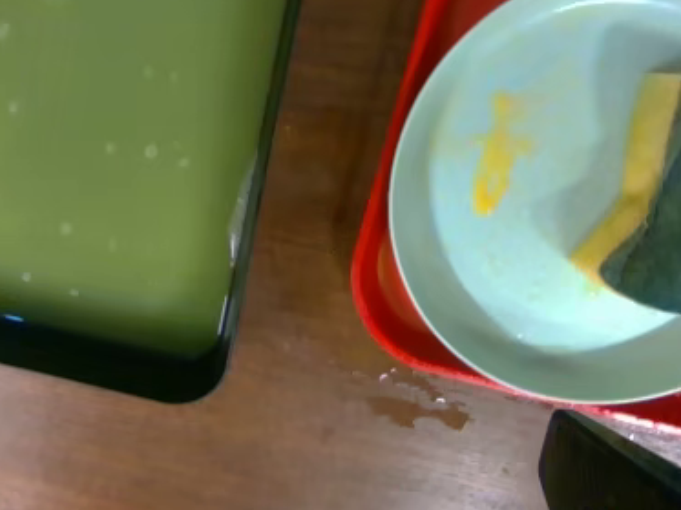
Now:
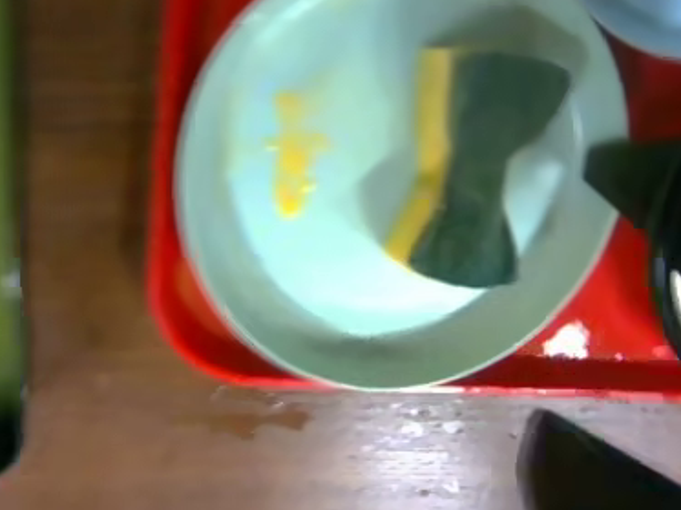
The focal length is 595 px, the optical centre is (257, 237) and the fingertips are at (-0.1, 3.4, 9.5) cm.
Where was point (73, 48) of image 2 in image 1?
[323, 36]
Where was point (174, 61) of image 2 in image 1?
[412, 53]
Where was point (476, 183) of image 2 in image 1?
out of view
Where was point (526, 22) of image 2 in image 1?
out of view
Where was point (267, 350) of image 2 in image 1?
[446, 338]
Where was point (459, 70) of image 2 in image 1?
out of view
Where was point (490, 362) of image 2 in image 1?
[668, 393]
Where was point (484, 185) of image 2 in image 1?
out of view
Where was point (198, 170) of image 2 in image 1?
[404, 156]
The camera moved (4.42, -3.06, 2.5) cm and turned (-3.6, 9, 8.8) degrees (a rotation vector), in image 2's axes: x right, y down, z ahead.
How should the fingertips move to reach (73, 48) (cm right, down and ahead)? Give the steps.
Same point in image 1: (323, 36)
Lens distortion: small
Corrected for the turn = (323, 36) rotated by (3.6, -9, -8.8) degrees = (195, -7)
Disparity in x = 195 - 73 = 122 px
Pixels from centre = 195 - 257 = -62 px
Depth = (focal length · move right - pixels from centre · move ahead) / disparity = (595 · 4.42 - (-62) · 2.5) / 122 = (2629.9 - (-155)) / 122 = 2784.9 / 122 = 22.8 cm
Right of the camera = (x - centre x) · depth / focal length = (73 - 257) · 22.8 / 595 = -7.1 cm
Down from the camera = (y - centre y) · depth / focal length = (48 - 237) · 22.8 / 595 = -7.2 cm
From the fingertips = (right, down, depth) - fingertips = (-7.1, -7.2, 22.8) - (-0.1, 3.4, 9.5) = (-7.0, -10.6, 13.3) cm
Would closing now pinch that exact spot? no
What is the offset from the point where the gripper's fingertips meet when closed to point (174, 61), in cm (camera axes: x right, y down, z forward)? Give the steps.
Same point in image 1: (412, 53)
Lens distortion: small
Corrected for the turn = (412, 53) rotated by (3.6, -9, -8.8) degrees = (286, 2)
Disparity in x = 286 - 174 = 112 px
Pixels from centre = 286 - 257 = 29 px
Depth = (focal length · move right - pixels from centre · move ahead) / disparity = (595 · 4.42 - 29 · 2.5) / 112 = (2629.9 - 72.5) / 112 = 2557.4 / 112 = 22.8 cm
Right of the camera = (x - centre x) · depth / focal length = (174 - 257) · 22.8 / 595 = -3.2 cm
Down from the camera = (y - centre y) · depth / focal length = (61 - 237) · 22.8 / 595 = -6.7 cm
From the fingertips = (right, down, depth) - fingertips = (-3.2, -6.7, 22.8) - (-0.1, 3.4, 9.5) = (-3.1, -10.1, 13.3) cm
Would closing now pinch that exact spot? no
